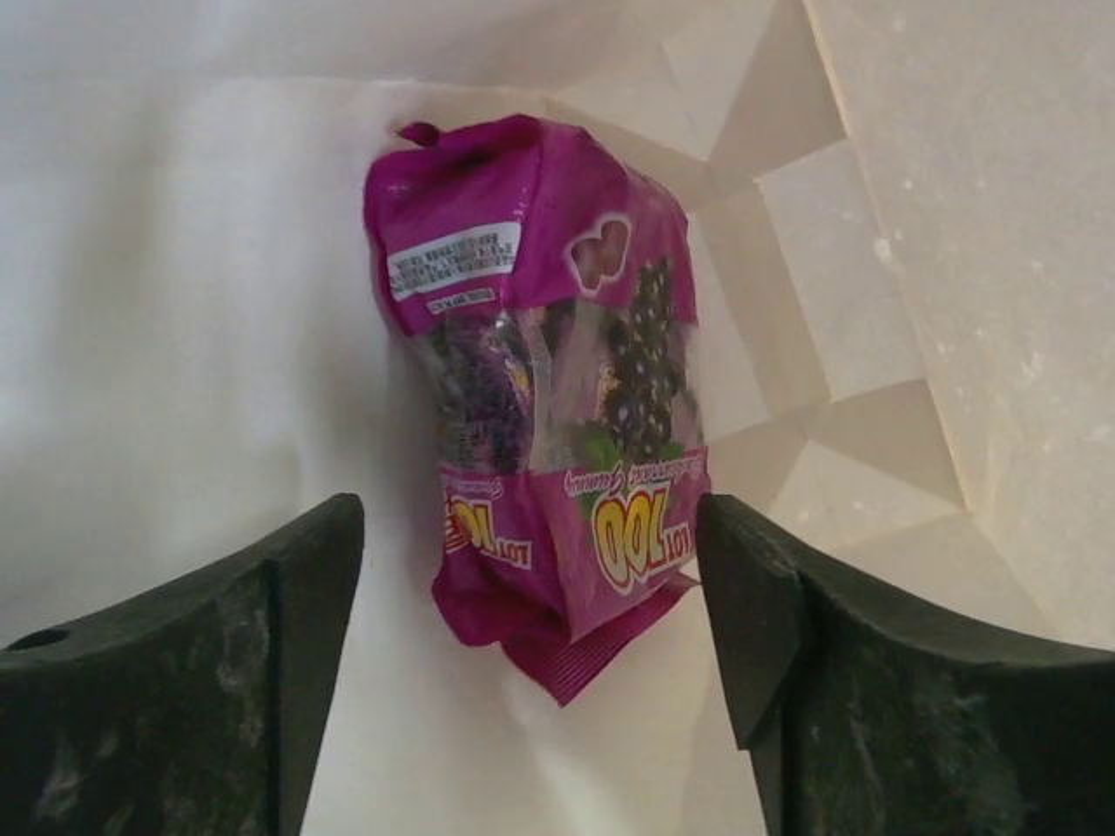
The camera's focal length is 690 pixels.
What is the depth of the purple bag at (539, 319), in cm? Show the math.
Real size ≈ 15.8 cm
Opposite edges: (509, 116), (594, 676)
Apparent size = √((594 − 509)² + (676 − 116)²) = 566 px
Depth = focal length × real size ÷ apparent size = 690 × 15.8 ÷ 566 = 19.3 cm
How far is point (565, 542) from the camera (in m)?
0.184
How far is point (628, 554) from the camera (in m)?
0.212
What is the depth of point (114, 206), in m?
0.162
